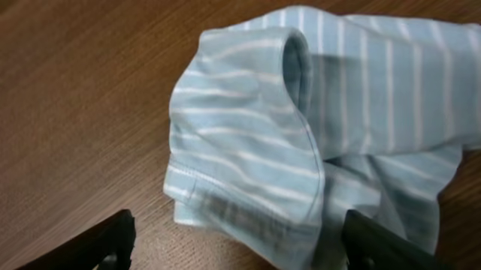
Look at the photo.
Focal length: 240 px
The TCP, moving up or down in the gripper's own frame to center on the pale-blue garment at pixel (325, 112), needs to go 2.9 cm up.
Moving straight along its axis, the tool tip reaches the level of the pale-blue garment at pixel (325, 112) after 4.5 cm.
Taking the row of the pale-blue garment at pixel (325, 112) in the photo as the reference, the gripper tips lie below it.
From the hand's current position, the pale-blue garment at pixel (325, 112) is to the right.
